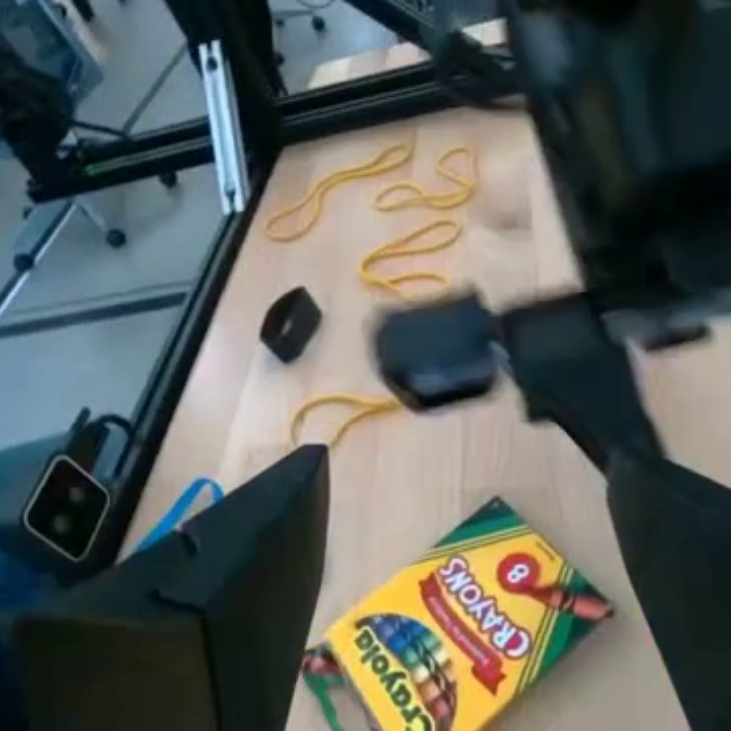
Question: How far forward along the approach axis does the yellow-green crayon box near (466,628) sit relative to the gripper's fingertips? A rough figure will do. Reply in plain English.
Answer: I'd say 115 mm.

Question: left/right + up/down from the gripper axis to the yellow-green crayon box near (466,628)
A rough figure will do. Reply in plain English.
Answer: Move 10 mm to the right and 139 mm down.

